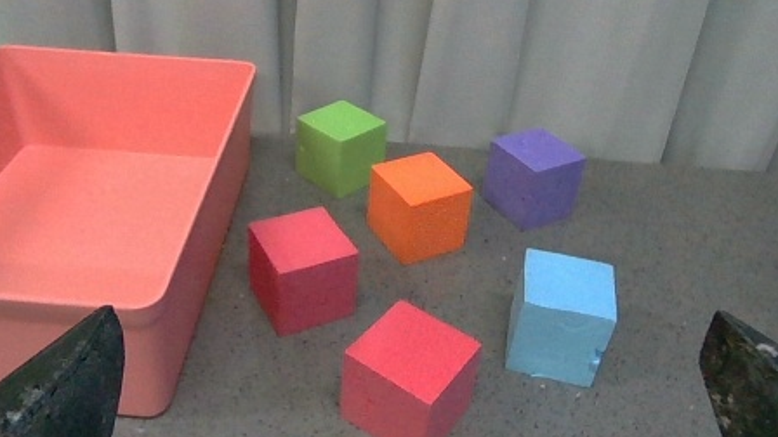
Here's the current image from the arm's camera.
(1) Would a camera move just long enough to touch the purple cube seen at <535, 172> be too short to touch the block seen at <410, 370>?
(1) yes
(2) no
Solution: (2) no
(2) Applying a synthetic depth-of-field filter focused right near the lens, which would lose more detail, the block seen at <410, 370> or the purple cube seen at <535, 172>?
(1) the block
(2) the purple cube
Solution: (2) the purple cube
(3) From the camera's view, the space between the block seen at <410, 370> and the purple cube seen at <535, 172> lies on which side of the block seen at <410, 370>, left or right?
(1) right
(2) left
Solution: (1) right
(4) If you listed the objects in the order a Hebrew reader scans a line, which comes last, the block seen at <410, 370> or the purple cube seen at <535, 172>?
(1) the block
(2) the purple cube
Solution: (1) the block
